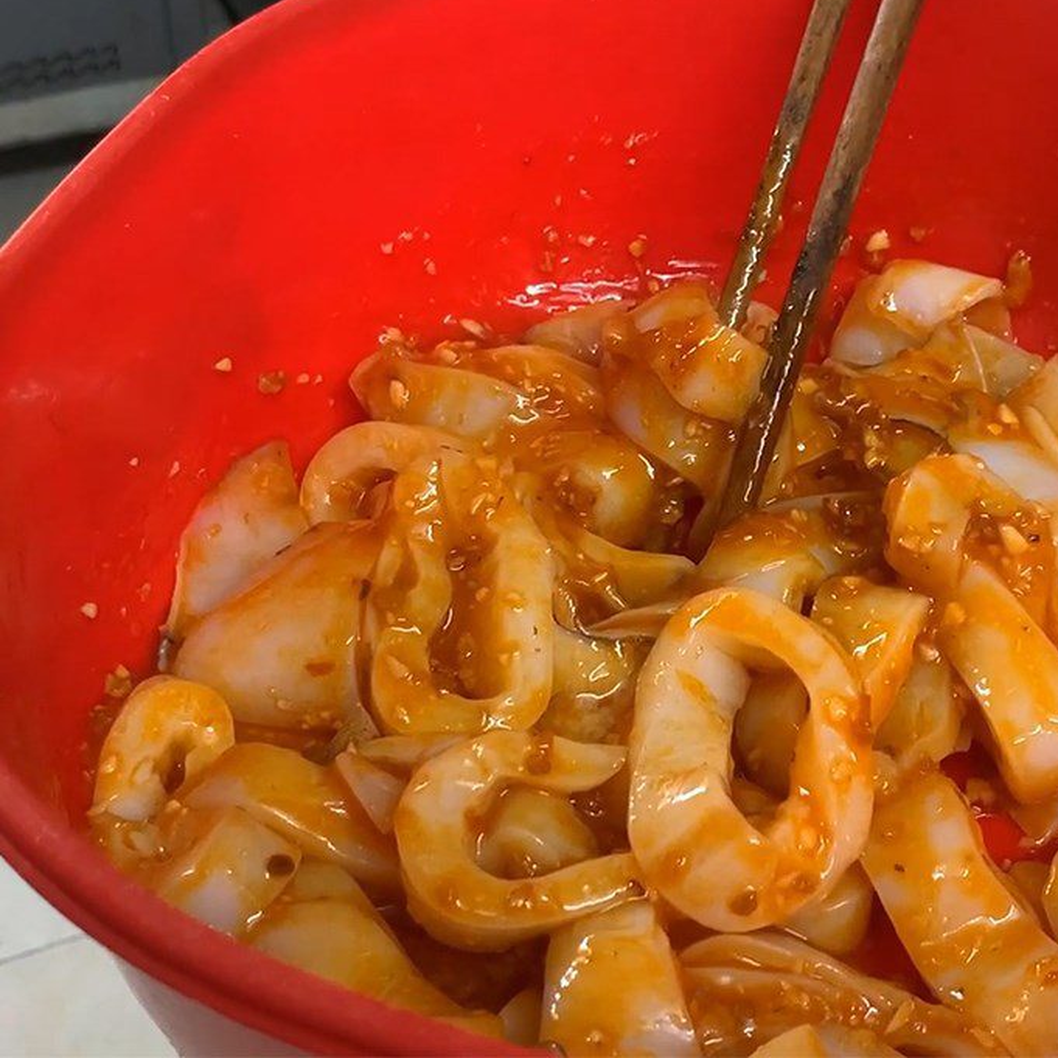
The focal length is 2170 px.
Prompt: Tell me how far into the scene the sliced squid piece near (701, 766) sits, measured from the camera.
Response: roughly 36.6 centimeters

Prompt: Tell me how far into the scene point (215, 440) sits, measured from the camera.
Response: roughly 44.2 centimeters

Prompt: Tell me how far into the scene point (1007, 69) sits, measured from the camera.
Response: roughly 45.0 centimeters

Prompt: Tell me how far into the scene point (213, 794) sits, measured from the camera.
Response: roughly 37.4 centimeters

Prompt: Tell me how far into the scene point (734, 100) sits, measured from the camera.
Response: roughly 46.8 centimeters

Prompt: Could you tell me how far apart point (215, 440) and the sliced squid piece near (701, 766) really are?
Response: roughly 13.4 centimeters

